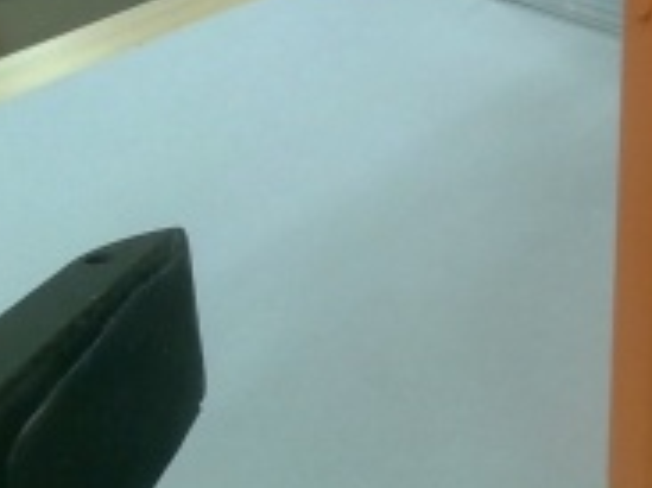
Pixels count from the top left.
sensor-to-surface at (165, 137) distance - 333 millimetres.
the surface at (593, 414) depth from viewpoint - 189 millimetres.
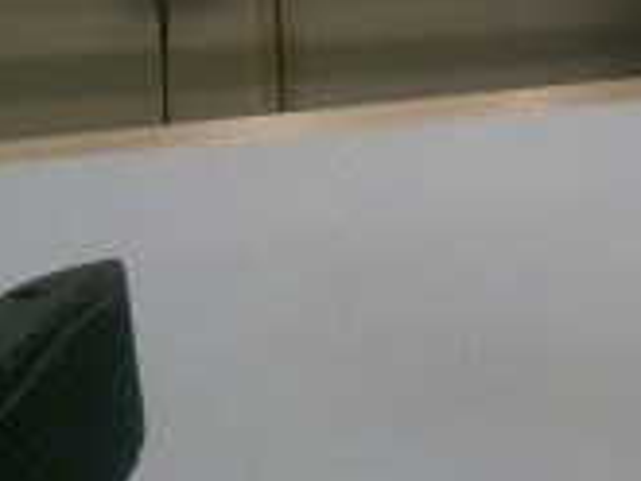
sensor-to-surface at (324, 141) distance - 459 millimetres.
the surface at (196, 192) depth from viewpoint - 407 millimetres.
